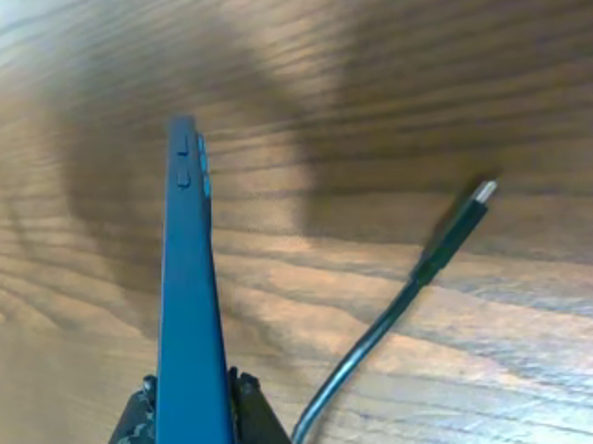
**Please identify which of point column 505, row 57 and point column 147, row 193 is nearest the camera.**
Point column 505, row 57.

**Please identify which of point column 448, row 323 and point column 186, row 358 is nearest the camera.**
Point column 186, row 358.

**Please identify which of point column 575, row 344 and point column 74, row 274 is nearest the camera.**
Point column 575, row 344.

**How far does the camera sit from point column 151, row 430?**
8 cm.

